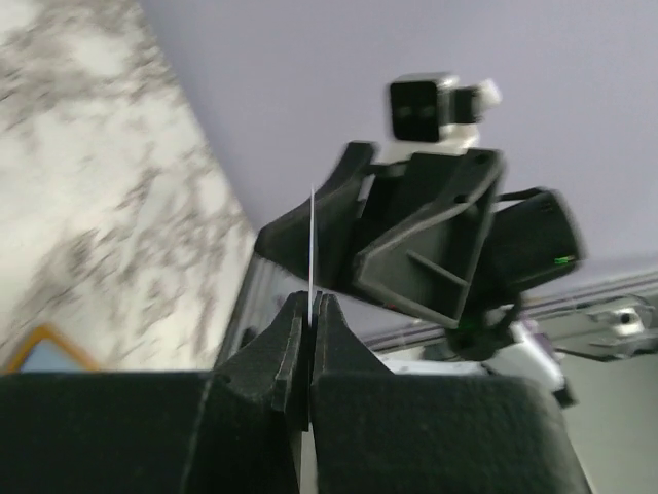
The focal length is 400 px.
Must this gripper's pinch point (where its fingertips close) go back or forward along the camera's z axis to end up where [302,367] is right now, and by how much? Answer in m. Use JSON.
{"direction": "back", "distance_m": 0.048}

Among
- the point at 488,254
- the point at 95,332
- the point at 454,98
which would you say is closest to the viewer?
the point at 454,98

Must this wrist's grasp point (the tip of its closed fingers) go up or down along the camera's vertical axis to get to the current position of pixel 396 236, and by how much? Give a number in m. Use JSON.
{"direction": "up", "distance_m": 0.026}

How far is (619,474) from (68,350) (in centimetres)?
288.8

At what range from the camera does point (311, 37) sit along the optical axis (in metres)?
0.556

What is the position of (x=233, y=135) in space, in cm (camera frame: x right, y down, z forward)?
(-15.5, -18.3, 63.2)

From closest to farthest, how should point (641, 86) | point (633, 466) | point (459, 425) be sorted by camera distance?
point (459, 425), point (641, 86), point (633, 466)

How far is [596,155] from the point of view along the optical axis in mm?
645

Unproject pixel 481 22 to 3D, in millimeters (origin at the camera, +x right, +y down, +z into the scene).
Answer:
(202, -312, 541)

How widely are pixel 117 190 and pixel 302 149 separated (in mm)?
323

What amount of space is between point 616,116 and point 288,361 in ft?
2.372

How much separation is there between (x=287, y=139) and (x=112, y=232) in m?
0.340

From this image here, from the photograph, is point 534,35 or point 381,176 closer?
point 381,176

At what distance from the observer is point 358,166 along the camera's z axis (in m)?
0.255

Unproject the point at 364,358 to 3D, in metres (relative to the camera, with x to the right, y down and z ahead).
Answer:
(0.007, 0.023, 0.087)

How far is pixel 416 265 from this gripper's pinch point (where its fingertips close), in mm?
66

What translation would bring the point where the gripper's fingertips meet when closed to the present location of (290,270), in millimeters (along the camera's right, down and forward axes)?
(-15, -9, 63)

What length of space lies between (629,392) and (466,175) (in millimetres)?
2792

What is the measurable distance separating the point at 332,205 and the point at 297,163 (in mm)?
447

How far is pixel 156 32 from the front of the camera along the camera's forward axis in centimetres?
54.5

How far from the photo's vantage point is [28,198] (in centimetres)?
29.2

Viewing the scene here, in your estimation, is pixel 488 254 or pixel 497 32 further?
pixel 497 32

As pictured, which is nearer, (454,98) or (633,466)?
(454,98)

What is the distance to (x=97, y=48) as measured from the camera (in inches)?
16.19

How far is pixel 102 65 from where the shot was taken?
41.2cm

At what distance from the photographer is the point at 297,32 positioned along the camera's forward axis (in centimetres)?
55.2

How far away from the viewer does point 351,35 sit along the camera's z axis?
555 millimetres
